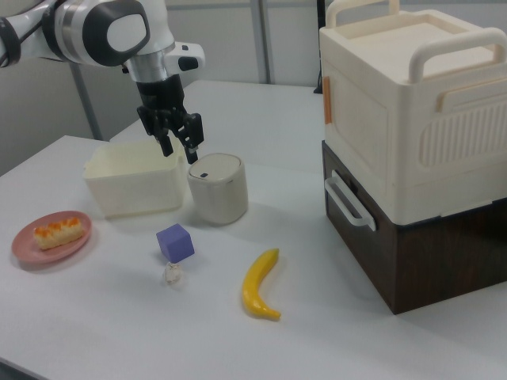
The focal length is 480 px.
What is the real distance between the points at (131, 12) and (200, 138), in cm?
25.6
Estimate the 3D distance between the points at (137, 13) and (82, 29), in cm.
8.4
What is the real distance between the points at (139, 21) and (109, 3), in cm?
4.7
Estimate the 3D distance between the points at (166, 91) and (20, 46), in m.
0.23
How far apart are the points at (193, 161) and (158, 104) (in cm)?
13.3
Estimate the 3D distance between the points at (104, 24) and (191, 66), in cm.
17.0
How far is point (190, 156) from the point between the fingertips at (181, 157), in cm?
4.1
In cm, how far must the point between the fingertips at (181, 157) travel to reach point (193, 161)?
4.2
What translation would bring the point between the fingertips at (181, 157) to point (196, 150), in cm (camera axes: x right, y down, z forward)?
3.4, -1.1, -3.6
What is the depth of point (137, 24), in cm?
70.4
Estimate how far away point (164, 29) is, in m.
0.77
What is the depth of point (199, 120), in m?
0.85
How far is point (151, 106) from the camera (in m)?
0.83
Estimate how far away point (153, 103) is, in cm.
82.5
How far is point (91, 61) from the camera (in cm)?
69.7
